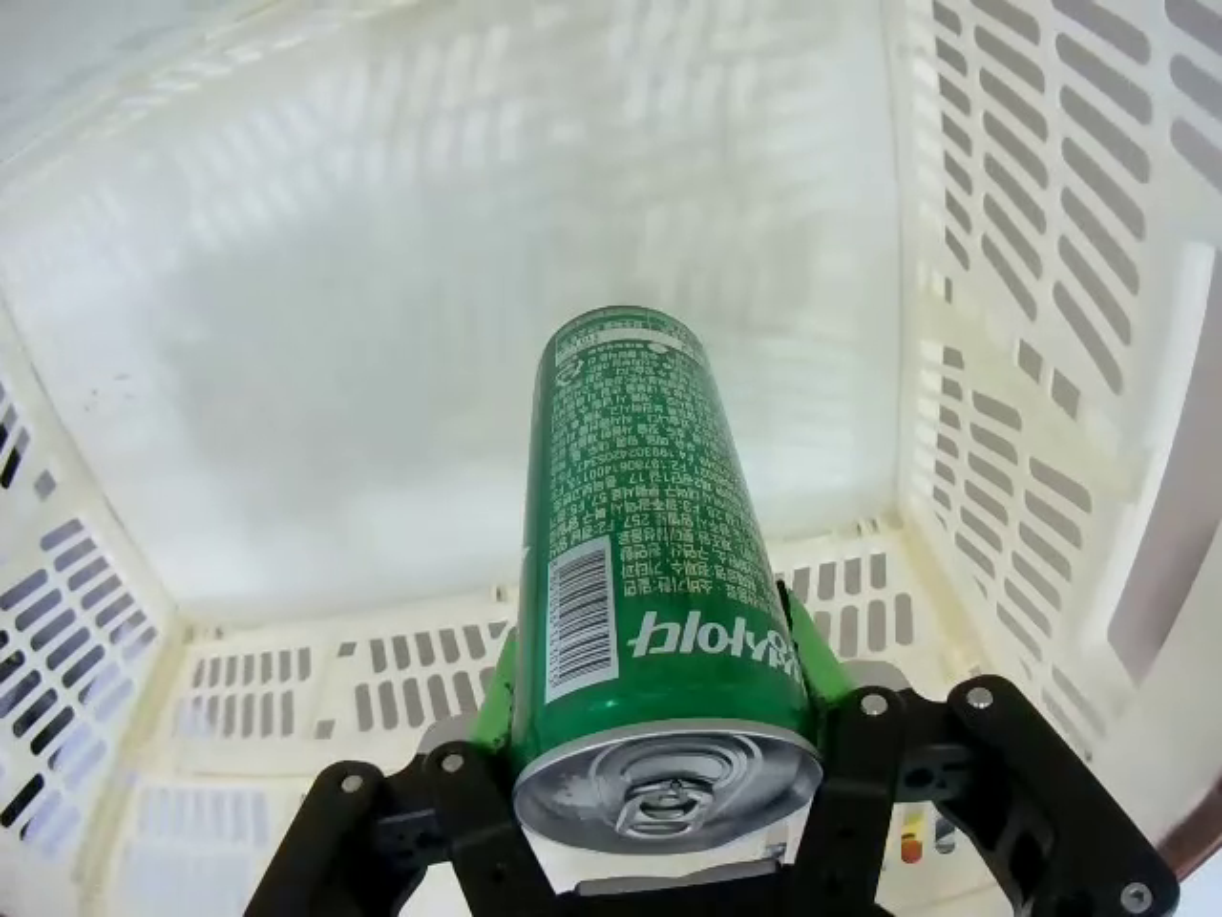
the green drink can width, estimated: 1.9 inches
the green drink can depth estimate: 4.5 inches
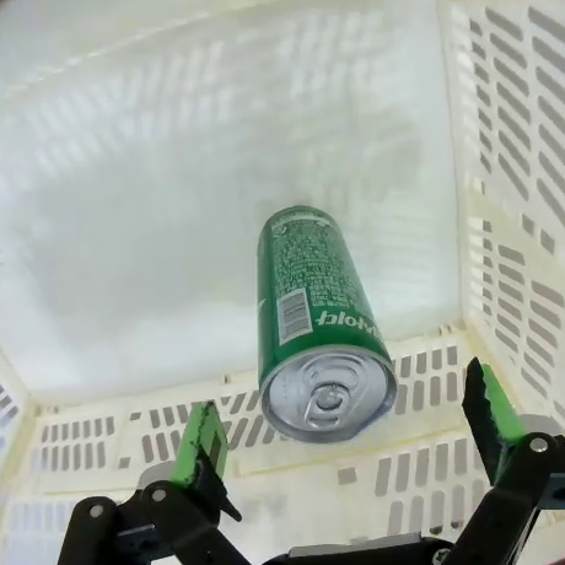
the green can width, estimated: 1.9 inches
the green can depth estimate: 6.6 inches
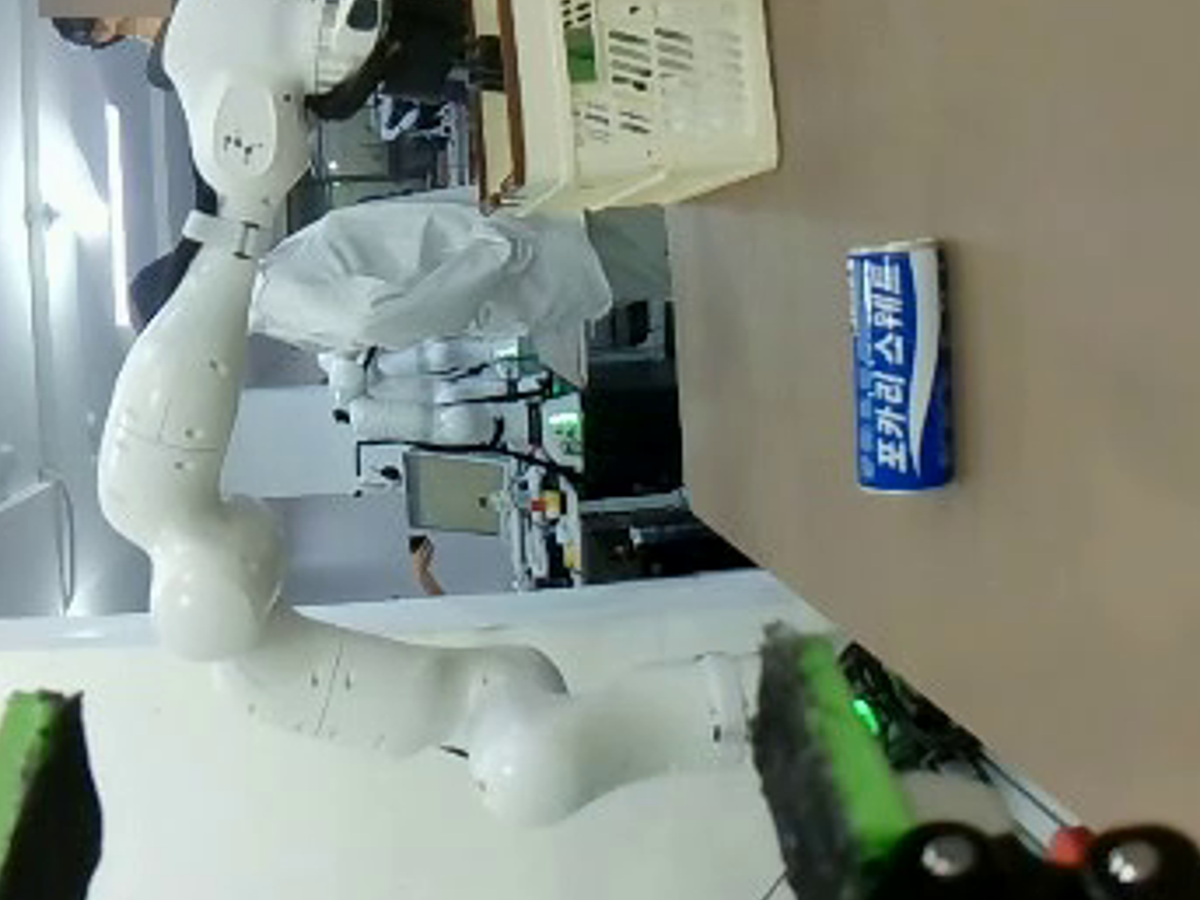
the blue can depth estimate: 25.3 inches
